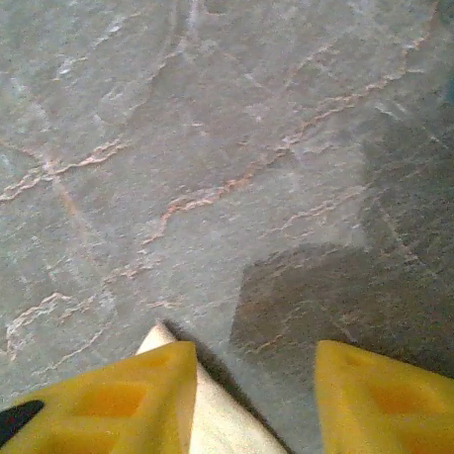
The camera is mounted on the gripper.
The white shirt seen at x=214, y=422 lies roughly 3 cm from the fingertips.
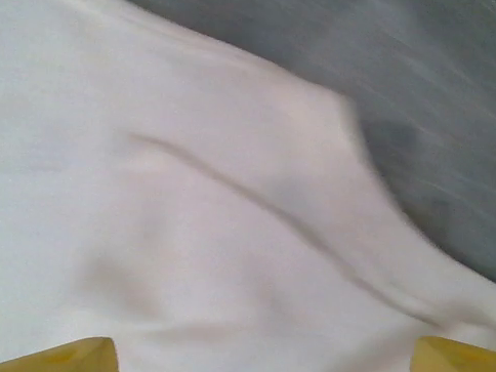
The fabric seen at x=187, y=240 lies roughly 11 cm from the fingertips.
